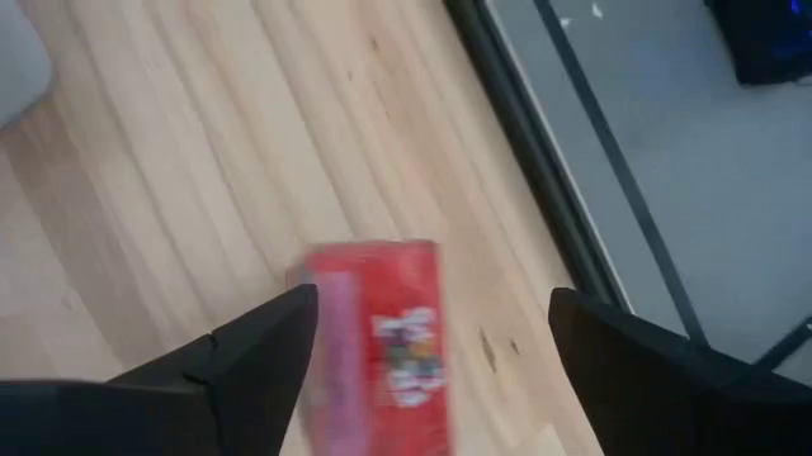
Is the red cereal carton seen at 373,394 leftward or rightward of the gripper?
left

